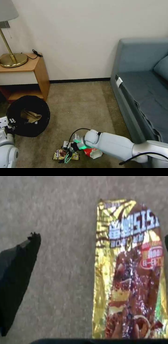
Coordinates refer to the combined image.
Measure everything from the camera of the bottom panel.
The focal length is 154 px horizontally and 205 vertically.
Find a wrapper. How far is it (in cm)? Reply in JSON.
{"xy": [131, 276], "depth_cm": 15.7}
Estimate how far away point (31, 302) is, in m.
0.18
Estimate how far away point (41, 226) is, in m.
0.21
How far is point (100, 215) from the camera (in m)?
0.18
